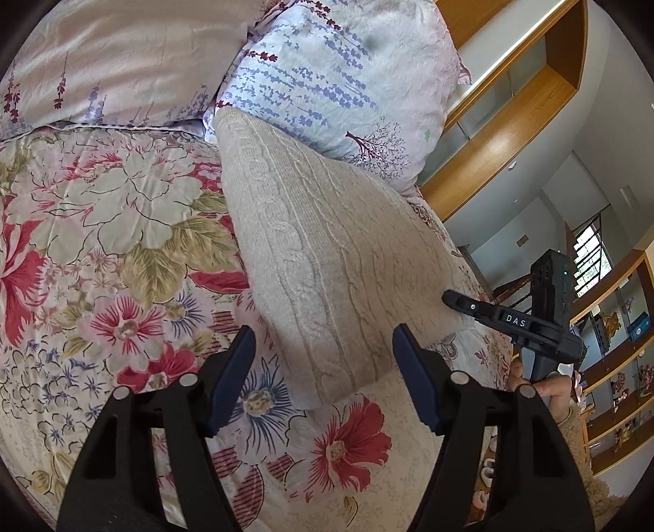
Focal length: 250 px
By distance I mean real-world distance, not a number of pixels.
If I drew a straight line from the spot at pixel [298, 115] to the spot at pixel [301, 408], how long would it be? around 26.2 cm
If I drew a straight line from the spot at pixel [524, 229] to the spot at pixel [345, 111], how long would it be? around 507.6 cm
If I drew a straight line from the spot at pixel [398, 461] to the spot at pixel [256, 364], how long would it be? around 11.9 cm
